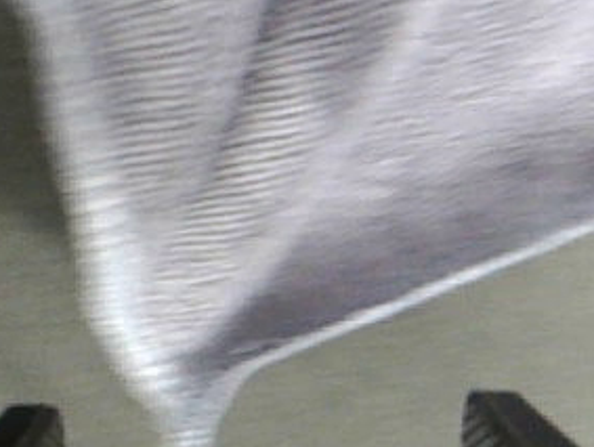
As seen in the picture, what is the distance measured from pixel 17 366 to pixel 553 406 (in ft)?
0.346

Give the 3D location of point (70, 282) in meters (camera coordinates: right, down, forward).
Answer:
(-0.038, 0.010, 0.171)

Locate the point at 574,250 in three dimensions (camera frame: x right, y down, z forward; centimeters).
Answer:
(4.8, 0.5, 18.4)

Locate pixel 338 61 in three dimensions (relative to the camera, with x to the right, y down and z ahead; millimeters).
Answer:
(6, -24, 150)

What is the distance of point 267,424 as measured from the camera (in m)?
0.202

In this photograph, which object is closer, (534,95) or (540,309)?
(534,95)

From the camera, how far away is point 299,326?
0.610ft

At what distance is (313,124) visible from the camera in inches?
6.18

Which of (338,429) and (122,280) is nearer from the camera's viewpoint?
(122,280)

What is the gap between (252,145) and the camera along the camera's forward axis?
15.8 cm

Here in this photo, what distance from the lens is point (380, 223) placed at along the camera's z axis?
0.173 m

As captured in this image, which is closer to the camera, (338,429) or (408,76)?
(408,76)

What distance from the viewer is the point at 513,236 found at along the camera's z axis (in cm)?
18.0

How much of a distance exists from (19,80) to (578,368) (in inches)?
4.77

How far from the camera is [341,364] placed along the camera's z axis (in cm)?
19.4

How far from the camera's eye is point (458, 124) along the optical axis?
162mm

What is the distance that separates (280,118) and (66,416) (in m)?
0.075

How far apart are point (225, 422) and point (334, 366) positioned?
25mm

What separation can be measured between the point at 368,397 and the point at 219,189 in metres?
0.061

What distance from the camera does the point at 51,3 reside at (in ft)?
0.449

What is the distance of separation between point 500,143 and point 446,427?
70 mm
